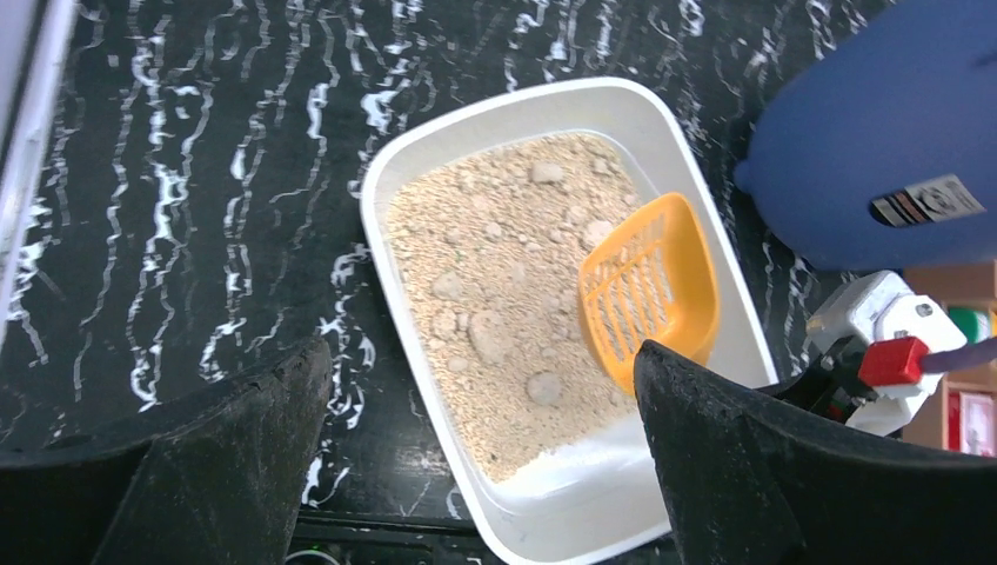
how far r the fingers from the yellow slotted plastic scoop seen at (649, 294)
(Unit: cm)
22.2 cm
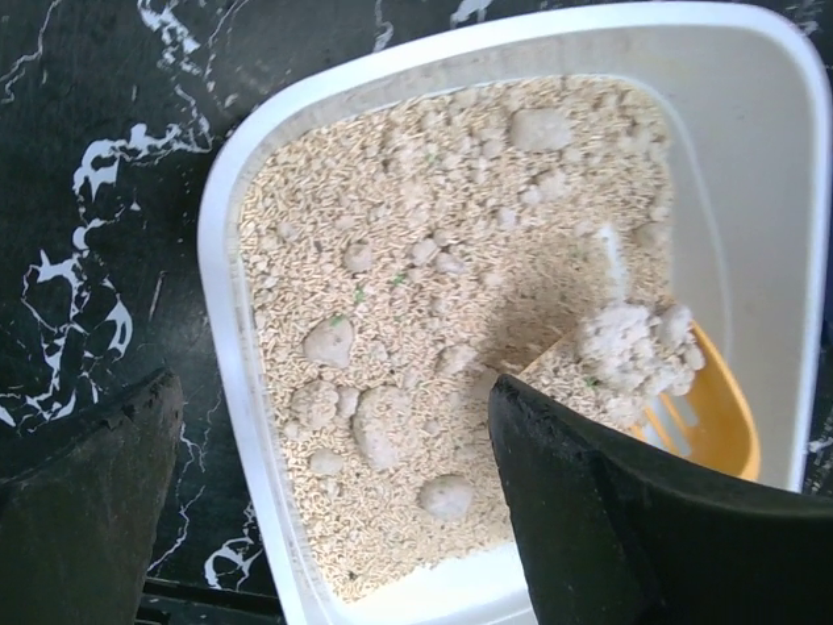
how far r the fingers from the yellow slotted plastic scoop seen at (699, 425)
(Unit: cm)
22.9 cm
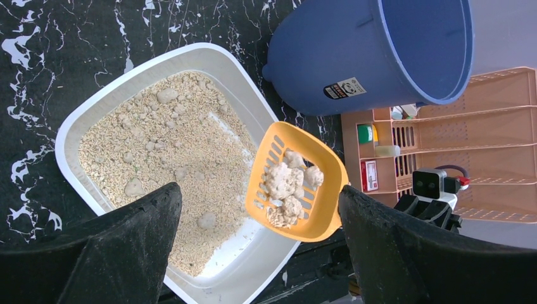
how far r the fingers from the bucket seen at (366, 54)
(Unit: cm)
26.0 cm
